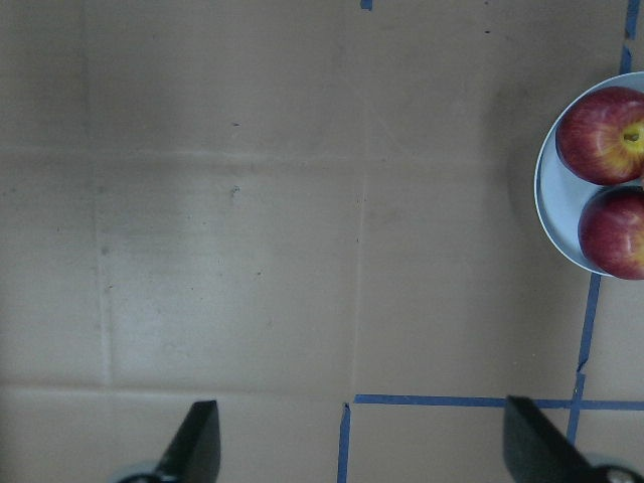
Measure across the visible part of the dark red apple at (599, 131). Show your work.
Physical size ≈ 7.6 cm
Opposite edges: (599, 89), (599, 184)
Size in pixels = 184 − 89 = 95 px
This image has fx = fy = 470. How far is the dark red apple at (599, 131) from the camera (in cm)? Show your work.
Depth = focal length × physical size ÷ size in pixels = 470 × 7.6 ÷ 95 = 37.6 cm
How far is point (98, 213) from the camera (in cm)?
44.1
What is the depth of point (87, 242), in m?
0.446
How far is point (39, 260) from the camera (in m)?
0.450
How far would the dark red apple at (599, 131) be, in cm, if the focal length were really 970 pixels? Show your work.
Depth = focal length × physical size ÷ size in pixels = 970 × 7.6 ÷ 95 = 77.6 cm
